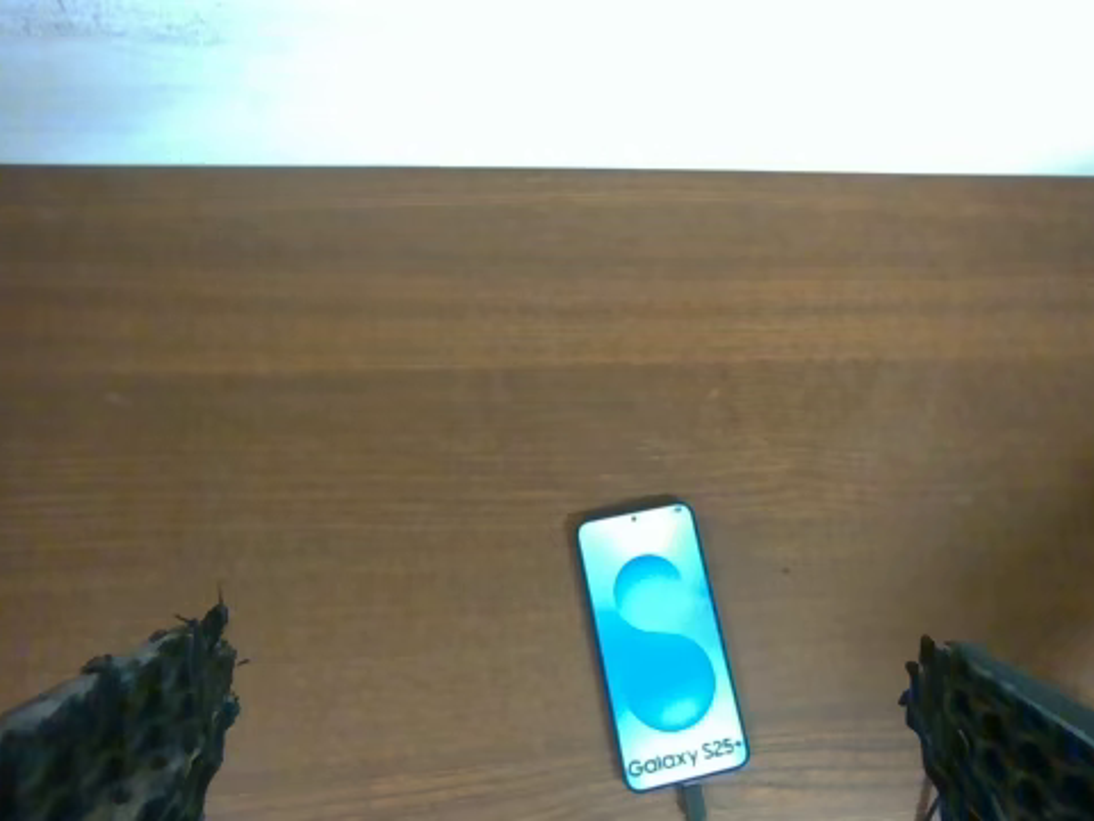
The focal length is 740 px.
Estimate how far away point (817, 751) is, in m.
0.445
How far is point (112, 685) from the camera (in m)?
0.078
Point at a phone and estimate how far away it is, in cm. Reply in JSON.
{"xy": [643, 568], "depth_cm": 45.6}
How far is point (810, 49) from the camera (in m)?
0.430
